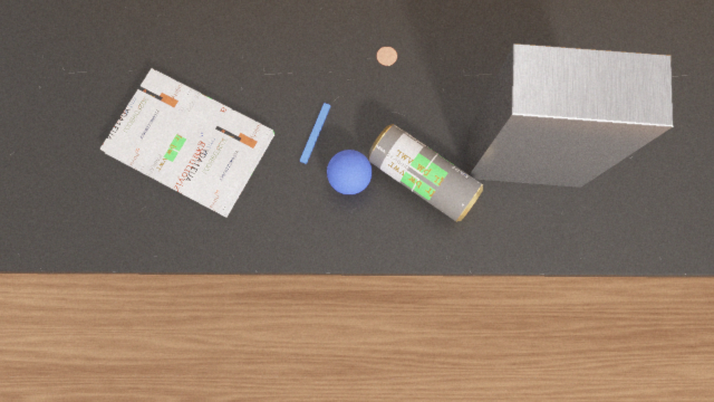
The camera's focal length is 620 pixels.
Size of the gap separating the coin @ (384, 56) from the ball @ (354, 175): 0.13 metres
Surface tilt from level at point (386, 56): 0 degrees
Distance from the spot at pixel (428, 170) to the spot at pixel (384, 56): 0.18 metres
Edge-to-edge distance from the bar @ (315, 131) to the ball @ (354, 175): 0.03 metres
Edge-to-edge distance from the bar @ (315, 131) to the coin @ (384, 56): 0.09 metres
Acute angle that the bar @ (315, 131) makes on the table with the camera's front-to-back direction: 20 degrees
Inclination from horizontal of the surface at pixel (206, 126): 0 degrees
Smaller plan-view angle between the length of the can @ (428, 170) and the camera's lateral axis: 36 degrees
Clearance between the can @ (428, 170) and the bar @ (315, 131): 0.07 metres
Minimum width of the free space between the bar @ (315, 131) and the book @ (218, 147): 0.04 metres
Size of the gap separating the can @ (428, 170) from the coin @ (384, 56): 0.09 metres
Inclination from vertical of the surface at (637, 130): 0 degrees
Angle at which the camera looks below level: 78 degrees
